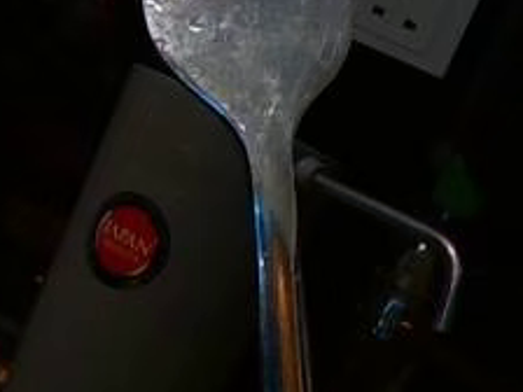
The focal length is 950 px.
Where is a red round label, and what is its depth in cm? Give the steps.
Position in the image: (124, 246)
Endpoints: (128, 204), (128, 281)
Span in the image = 281 - 204 = 77 px
Actual span ≈ 3.9 cm
Depth = focal length * actual span / span in the image = 950 * 3.9 / 77 = 48.1 cm
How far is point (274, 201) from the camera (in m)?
0.113
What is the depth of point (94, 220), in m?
0.486
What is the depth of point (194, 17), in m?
0.127
